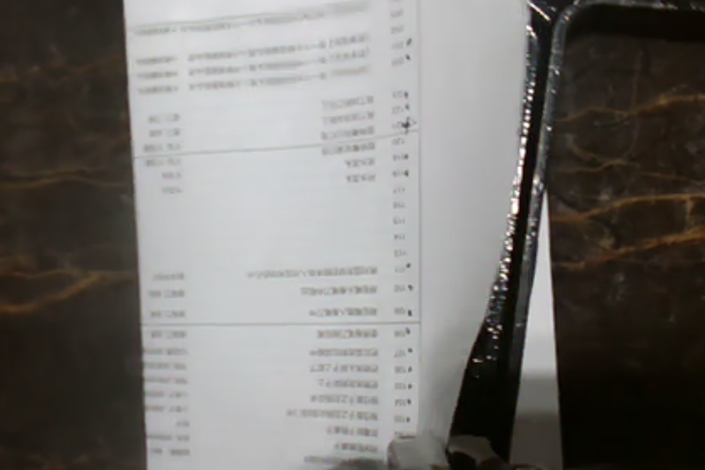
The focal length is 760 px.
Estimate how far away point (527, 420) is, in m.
0.265
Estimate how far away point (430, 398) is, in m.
0.261
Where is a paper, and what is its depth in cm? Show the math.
Location: (324, 88)
Opposite edges: (141, 264), (501, 247)
Apparent size = sqrt((501 - 141)**2 + (264 - 247)**2) = 360 px
Actual size ~ 12.9 cm
Depth = focal length * actual size / apparent size = 760 * 12.9 / 360 = 27.2 cm
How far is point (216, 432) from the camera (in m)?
0.277
